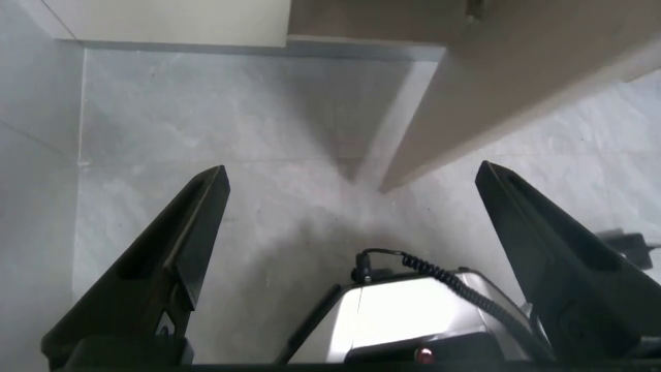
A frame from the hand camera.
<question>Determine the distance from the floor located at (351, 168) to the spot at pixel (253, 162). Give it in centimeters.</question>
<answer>The real-world distance between the floor located at (351, 168) and the spot at pixel (253, 162) is approximately 22.3cm.</answer>
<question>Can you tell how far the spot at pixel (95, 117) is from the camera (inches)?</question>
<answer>From the viewpoint of this photo, the spot at pixel (95, 117) is 27.1in away.</answer>
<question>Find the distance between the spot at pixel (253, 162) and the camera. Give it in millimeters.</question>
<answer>Looking through the camera, the spot at pixel (253, 162) is about 745mm away.</answer>
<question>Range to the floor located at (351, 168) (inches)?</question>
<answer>Seen from the camera, the floor located at (351, 168) lies at a depth of 31.0in.</answer>
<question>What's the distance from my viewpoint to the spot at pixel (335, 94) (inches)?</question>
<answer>In camera coordinates, the spot at pixel (335, 94) has a depth of 31.8in.</answer>
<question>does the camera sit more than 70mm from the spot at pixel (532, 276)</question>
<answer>yes</answer>
